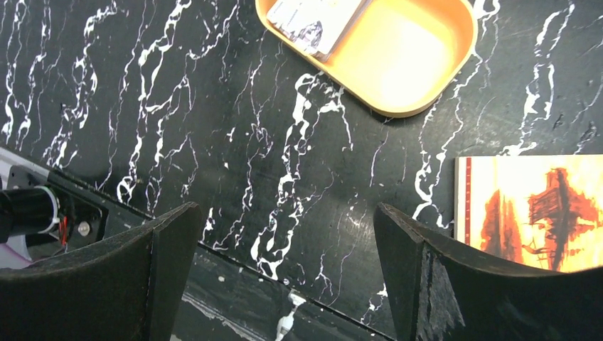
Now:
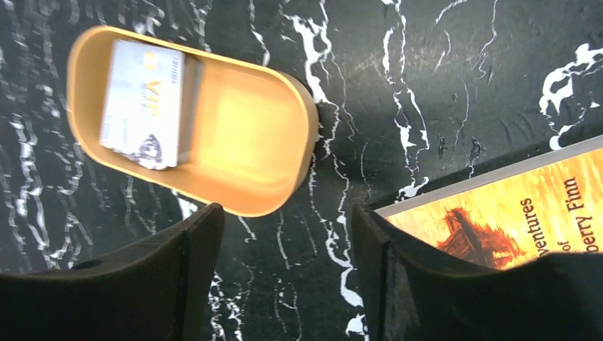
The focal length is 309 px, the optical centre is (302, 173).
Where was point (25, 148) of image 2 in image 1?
[176, 8]
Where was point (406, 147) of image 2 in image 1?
[527, 112]
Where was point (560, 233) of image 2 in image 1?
out of view
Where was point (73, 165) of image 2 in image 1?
[214, 35]
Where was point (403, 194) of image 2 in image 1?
[507, 151]
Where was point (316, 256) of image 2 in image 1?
[402, 183]
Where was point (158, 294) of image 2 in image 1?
on the gripper
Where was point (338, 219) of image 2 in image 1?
[438, 156]
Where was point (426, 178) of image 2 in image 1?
[534, 144]
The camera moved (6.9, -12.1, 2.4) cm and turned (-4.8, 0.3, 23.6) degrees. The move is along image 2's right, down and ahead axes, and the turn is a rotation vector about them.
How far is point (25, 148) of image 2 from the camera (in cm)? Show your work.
In image 1: (176, 8)
Lens distortion: small
Corrected for the turn = (176, 8) rotated by (4.8, -0.3, -23.6) degrees = (105, 42)
Disparity in y = 42 - 148 = -106 px
Pixels from centre = 42 - 173 = -131 px
Depth = (focal length * move down - pixels from centre * move ahead) / disparity = (309 * (-12.1) - (-131) * 2.4) / (-106) = (-3738.9 - (-314.4)) / (-106) = -3424.5 / (-106) = 32.3 cm
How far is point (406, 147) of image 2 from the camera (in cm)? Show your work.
In image 1: (527, 112)
Lens distortion: small
Corrected for the turn = (527, 112) rotated by (4.8, -0.3, -23.6) degrees = (482, -2)
Disparity in y = -2 - 147 = -149 px
Pixels from centre = -2 - 173 = -175 px
Depth = (focal length * move down - pixels from centre * move ahead) / disparity = (309 * (-12.1) - (-175) * 2.4) / (-149) = (-3738.9 - (-420)) / (-149) = -3318.9 / (-149) = 22.3 cm
